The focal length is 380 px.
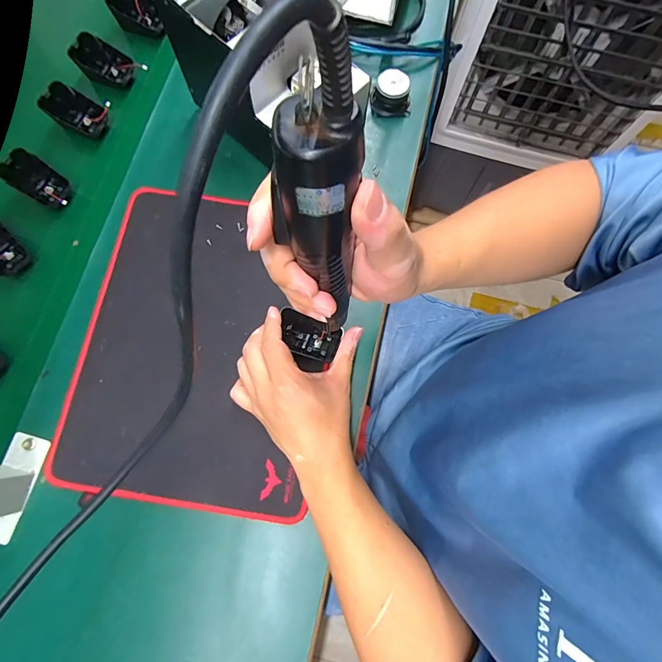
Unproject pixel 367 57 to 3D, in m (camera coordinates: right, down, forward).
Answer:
(0.049, -0.368, 0.513)

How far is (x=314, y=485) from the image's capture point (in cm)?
34.5

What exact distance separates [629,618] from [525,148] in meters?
0.906

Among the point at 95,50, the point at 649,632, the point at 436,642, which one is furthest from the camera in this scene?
the point at 95,50

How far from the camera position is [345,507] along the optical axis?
0.337 metres

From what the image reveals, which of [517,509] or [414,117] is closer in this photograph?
[517,509]

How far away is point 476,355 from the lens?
0.390m

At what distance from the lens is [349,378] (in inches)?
14.74

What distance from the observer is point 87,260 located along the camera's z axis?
1.467ft

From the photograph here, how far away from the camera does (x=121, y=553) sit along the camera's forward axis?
369 mm

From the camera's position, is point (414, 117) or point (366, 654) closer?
point (366, 654)

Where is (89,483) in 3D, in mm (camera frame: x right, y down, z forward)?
(-241, 152, 380)

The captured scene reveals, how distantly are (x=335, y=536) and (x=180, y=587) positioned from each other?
0.544ft

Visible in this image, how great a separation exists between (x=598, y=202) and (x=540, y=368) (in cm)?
14.7

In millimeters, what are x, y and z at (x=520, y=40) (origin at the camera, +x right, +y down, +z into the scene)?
(331, -507, 666)

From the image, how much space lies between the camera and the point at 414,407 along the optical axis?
448 millimetres

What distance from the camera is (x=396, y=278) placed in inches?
8.97

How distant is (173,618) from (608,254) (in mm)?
510

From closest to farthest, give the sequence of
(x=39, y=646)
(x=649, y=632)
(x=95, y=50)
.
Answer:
(x=649, y=632) → (x=39, y=646) → (x=95, y=50)

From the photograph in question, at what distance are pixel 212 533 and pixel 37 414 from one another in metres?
0.222

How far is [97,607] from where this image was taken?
359mm

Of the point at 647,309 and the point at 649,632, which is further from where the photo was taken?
the point at 647,309

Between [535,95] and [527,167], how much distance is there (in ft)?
0.550
